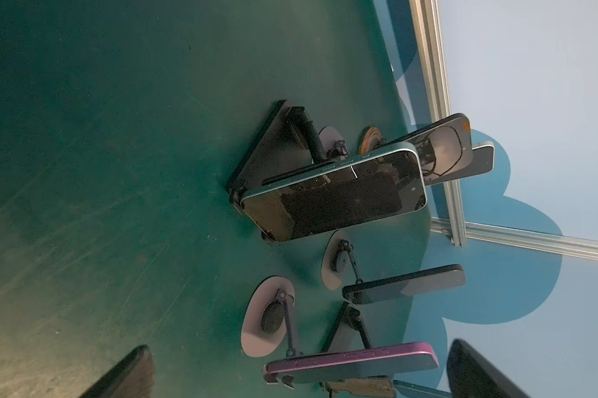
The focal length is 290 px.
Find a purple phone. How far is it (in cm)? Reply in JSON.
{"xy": [390, 360], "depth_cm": 23.3}
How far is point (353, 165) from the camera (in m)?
0.211
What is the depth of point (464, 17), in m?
0.434
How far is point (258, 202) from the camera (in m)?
0.248
